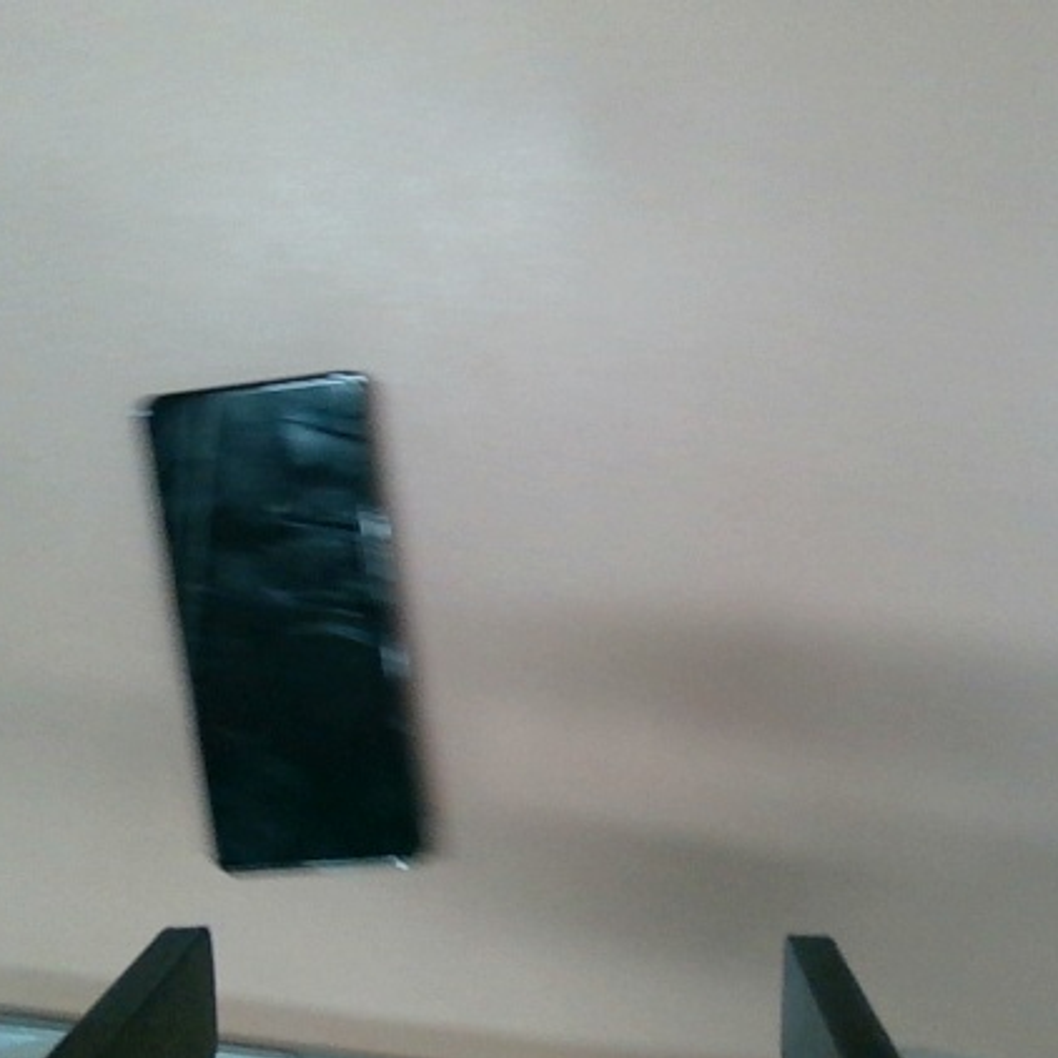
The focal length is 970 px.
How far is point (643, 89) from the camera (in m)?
0.282
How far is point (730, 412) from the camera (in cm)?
29.6
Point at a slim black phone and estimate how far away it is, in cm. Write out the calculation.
Position in the image: (279, 532)
Edge pixels: (254, 385), (332, 863)
Size in the image = √((332 − 254)² + (863 − 385)²) = 484 px
Real size ≈ 15.7 cm
Distance = focal length × real size / size in the image = 970 × 15.7 / 484 = 31.5 cm
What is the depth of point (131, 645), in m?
0.320
